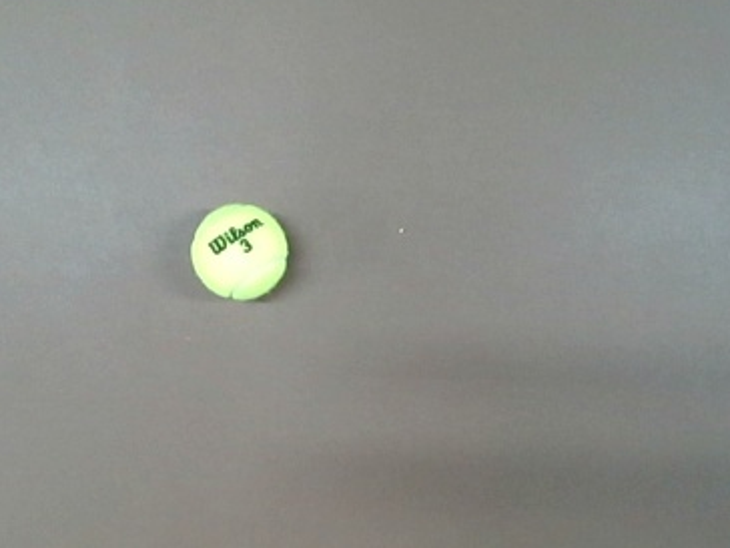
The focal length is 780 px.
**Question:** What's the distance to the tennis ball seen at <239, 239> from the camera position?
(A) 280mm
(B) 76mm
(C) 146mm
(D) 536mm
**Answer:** (D)

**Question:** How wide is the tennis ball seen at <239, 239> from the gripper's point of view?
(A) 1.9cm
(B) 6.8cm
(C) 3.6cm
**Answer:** (B)

